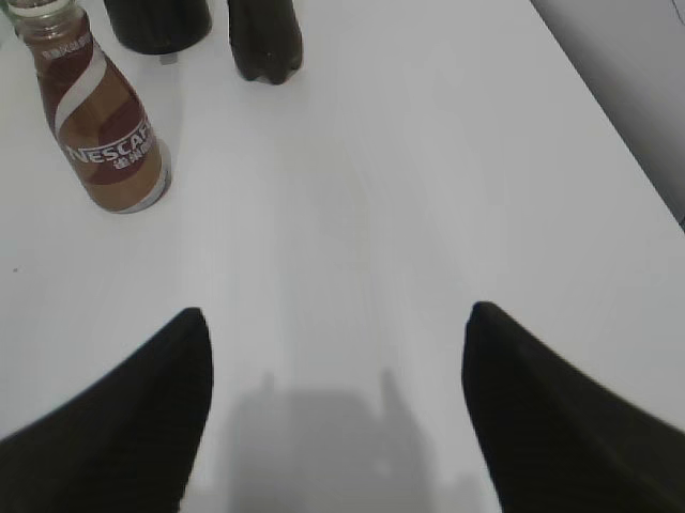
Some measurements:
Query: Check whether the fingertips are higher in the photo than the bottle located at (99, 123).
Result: No.
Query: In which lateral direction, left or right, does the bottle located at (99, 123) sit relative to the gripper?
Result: Left.
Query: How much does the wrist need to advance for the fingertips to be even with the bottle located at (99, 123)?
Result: 20.7 centimeters.
